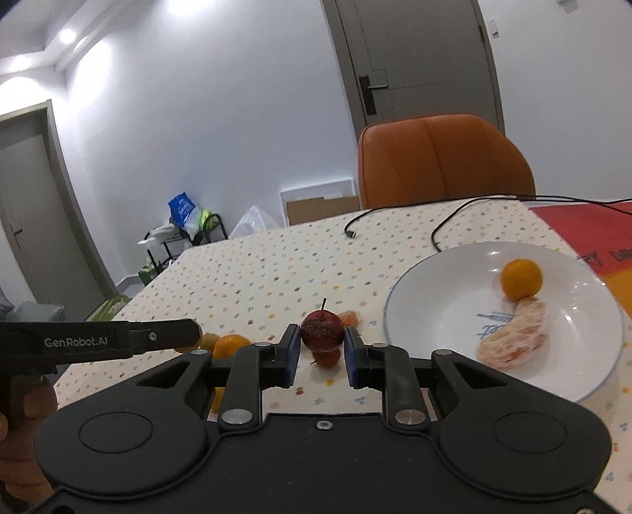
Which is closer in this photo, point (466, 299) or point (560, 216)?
point (466, 299)

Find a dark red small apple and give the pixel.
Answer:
(322, 331)

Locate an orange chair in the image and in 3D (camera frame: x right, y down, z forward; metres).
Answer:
(442,157), at (0.290, -0.257, 0.656)

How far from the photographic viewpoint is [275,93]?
1522 mm

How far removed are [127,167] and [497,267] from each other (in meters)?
2.482

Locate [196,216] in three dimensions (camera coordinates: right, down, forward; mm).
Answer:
(-860, -311, 1851)

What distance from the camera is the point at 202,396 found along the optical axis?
73mm

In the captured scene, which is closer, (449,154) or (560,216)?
(560,216)

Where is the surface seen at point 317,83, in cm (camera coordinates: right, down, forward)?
(-4.0, -101.7, 146.3)

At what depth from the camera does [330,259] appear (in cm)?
41.7

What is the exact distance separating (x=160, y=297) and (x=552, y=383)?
53.2cm

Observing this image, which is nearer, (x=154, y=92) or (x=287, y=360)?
(x=287, y=360)

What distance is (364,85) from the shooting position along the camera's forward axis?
1423 millimetres

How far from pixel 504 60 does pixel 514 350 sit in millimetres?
1650

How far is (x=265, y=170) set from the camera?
69.34 inches

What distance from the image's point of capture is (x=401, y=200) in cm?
59.7

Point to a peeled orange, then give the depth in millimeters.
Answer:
(513,339), 185 millimeters

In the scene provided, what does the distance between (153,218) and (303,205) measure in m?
1.270

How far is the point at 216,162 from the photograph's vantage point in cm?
177.6

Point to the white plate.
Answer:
(434, 300)

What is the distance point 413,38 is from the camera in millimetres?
1236
